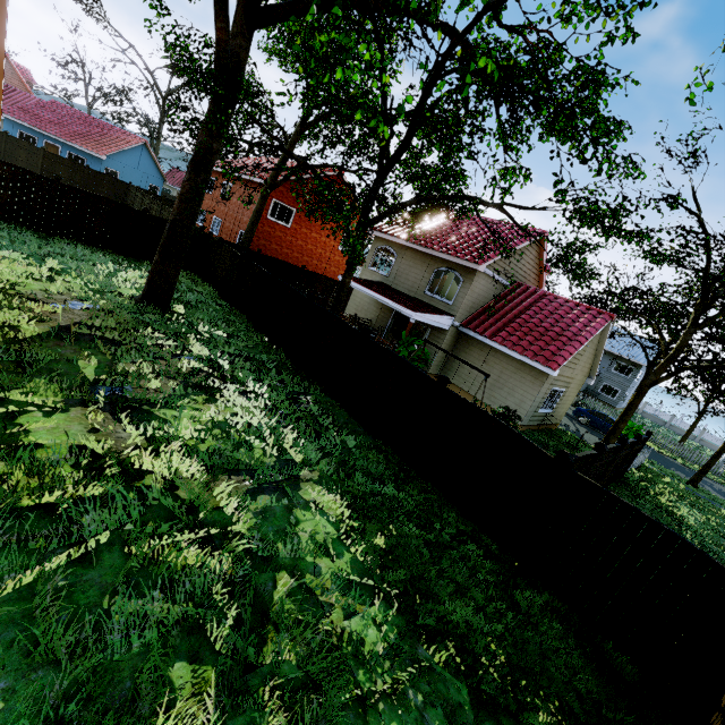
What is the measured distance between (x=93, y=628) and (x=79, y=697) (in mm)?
781

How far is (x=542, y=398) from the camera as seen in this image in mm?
16984

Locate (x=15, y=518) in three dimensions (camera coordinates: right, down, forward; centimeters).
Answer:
(-410, 184, 428)

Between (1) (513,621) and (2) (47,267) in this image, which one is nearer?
(1) (513,621)

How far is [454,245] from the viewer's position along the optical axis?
63.0 feet

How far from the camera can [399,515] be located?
7.14 metres

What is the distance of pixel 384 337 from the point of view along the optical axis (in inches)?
859

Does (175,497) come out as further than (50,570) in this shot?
Yes

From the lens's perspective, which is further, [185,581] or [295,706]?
[185,581]

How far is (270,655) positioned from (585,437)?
23.1m

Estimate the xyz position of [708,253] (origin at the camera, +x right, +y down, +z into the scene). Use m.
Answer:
(15.71, -4.96, 16.45)

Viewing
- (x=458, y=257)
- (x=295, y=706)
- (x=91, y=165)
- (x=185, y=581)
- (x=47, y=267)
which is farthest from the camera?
(x=91, y=165)

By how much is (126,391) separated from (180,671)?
5.50 meters

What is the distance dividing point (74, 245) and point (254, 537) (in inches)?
675

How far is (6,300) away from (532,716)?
43.0 feet

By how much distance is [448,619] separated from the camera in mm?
5277

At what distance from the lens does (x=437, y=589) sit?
5.67m

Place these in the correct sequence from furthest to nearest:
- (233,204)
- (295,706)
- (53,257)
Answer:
1. (233,204)
2. (53,257)
3. (295,706)

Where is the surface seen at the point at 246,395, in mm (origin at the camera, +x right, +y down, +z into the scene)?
(-3045, 877, 9508)

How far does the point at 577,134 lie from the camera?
15500mm

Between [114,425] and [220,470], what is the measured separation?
2.04 metres

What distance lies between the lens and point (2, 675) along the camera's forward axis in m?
3.05

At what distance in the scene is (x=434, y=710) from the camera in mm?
4156
